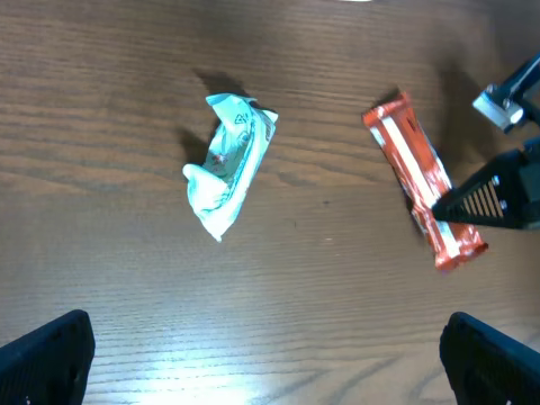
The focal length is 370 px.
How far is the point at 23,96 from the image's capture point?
0.942 ft

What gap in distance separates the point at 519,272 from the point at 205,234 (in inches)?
14.50

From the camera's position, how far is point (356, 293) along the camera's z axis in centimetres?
36.8

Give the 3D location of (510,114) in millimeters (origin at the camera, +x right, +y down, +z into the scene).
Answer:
(202, -74, 308)

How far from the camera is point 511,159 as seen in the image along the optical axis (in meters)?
0.297

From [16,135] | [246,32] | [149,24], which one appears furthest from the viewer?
[246,32]

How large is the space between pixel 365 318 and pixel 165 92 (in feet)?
0.947

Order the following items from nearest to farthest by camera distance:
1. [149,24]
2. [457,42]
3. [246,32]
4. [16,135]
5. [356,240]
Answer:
[16,135], [149,24], [246,32], [356,240], [457,42]

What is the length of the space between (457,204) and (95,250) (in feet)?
1.056

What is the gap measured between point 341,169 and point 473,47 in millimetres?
219

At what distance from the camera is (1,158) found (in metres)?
0.282

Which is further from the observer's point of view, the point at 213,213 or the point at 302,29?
the point at 302,29

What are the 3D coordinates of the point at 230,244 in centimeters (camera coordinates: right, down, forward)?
(-3.6, 3.8, 33.3)

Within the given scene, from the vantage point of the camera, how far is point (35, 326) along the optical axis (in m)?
0.287

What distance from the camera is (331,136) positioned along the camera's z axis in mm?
363

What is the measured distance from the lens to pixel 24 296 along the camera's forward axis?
285 millimetres

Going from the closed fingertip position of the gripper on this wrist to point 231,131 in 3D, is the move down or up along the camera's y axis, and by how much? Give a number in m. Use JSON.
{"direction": "up", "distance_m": 0.091}

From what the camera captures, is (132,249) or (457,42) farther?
(457,42)

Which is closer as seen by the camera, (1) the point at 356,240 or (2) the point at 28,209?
(2) the point at 28,209

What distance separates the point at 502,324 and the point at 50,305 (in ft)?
1.531

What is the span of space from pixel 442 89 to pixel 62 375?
43.0cm

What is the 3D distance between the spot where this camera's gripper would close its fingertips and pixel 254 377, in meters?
0.274

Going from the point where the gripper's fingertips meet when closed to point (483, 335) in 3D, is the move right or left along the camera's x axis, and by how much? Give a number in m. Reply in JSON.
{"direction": "right", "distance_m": 0.049}

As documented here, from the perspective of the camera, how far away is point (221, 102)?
28.9cm

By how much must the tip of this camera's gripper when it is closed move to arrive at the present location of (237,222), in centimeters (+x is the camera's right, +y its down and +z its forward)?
(-2.7, -1.6, 24.0)

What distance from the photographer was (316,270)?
35.6 centimetres

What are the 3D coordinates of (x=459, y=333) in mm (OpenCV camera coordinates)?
(46, 32, 88)
